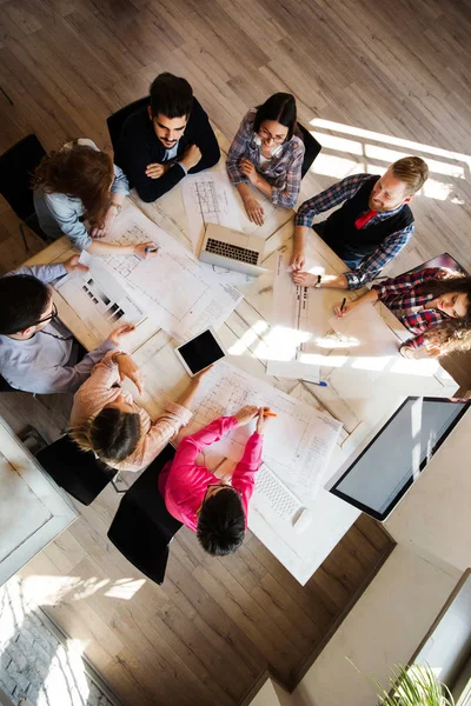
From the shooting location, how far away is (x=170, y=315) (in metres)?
1.96

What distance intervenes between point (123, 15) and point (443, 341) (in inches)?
135

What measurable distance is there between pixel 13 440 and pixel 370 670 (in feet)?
6.53

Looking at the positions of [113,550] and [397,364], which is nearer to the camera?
[397,364]

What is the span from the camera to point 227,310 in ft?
6.63

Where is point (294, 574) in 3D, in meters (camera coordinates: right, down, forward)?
(0.24, 0.90, 1.80)

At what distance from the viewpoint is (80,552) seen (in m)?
2.55

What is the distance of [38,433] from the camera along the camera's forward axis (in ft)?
8.55

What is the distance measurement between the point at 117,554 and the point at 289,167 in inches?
92.0

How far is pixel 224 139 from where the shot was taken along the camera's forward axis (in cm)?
230

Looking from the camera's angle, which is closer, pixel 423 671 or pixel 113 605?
pixel 423 671

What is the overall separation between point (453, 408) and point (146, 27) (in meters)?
3.59

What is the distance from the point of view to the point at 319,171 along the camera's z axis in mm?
3459

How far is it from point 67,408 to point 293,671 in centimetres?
204

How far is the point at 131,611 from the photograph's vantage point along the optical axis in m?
2.53

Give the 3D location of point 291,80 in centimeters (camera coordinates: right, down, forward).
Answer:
(45, -222, 361)

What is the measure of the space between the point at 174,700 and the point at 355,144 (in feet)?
13.1

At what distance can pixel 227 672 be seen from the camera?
8.31 feet

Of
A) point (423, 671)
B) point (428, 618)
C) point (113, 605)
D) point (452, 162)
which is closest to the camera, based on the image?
point (423, 671)

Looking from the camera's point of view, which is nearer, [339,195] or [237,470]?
[237,470]

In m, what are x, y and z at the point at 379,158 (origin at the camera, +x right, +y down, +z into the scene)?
(1.17, -1.58, 3.60)

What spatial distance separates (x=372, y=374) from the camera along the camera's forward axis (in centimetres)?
209

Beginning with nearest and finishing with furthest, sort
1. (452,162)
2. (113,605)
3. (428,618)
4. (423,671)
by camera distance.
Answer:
(423,671), (428,618), (113,605), (452,162)
